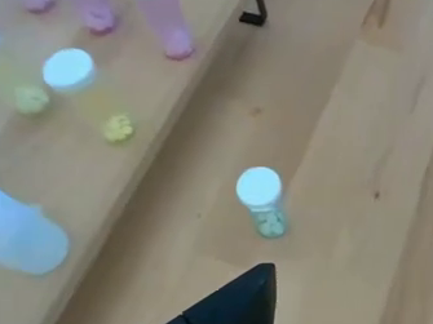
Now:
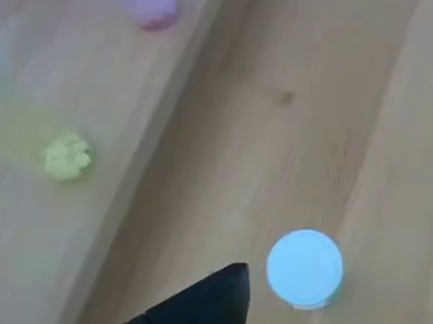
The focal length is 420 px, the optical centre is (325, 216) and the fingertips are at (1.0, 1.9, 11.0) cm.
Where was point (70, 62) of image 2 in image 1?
[122, 75]
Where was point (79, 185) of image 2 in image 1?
[123, 145]
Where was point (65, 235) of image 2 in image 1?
[111, 173]
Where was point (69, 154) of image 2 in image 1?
[119, 126]
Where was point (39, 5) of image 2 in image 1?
[103, 41]
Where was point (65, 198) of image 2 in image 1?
[112, 152]
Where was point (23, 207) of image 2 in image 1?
[86, 155]
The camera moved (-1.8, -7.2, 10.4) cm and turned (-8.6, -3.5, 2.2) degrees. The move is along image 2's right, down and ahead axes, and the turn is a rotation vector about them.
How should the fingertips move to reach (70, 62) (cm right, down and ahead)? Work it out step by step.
Same point in image 1: (122, 75)
Lens distortion: small
Corrected for the turn = (122, 75) rotated by (8.6, 3.5, -2.2) degrees = (135, 14)
Disparity in x = 135 − 70 = 65 px
Pixels from centre = 135 − 325 = -190 px
Depth = (focal length × move right − pixels from centre × move ahead) ÷ disparity = (420 × (-1.8) − (-190) × 10.4) ÷ 65 = (-756 − (-1976)) ÷ 65 = 1220 ÷ 65 = 18.8 cm
Right of the camera ≈ -11.6 cm
Down from the camera ≈ -7.0 cm
Offset = (right, down, depth) − fingertips = (-11.6, -7.0, 18.8) − (1.0, 1.9, 11.0) = (-12.6, -8.9, 7.8) cm
If I closed now, would that point be between the fingertips? no
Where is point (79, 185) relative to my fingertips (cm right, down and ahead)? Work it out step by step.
Same point in image 1: (123, 145)
Lens distortion: small
Corrected for the turn = (123, 145) rotated by (8.6, 3.5, -2.2) degrees = (143, 88)
Disparity in y = 88 − 185 = -97 px
Pixels from centre = 88 − 216 = -128 px
Depth = (focal length × move down − pixels from centre × move ahead) ÷ disparity = (420 × (-7.2) − (-128) × 10.4) ÷ (-97) = (-3024 − (-1331.2)) ÷ (-97) = -1692.8 ÷ (-97) = 17.5 cm
Right of the camera = (x − centre x) × depth ÷ focal length = (79 − 325) × 17.5 ÷ 420 = -10.2 cm
Down from the camera = (y − centre y) × depth ÷ focal length = (185 − 216) × 17.5 ÷ 420 = -1.3 cm
Offset = (right, down, depth) − fingertips = (-10.2, -1.3, 17.5) − (1.0, 1.9, 11.0) = (-11.2, -3.2, 6.5) cm
If I closed now, would that point be between the fingertips? no
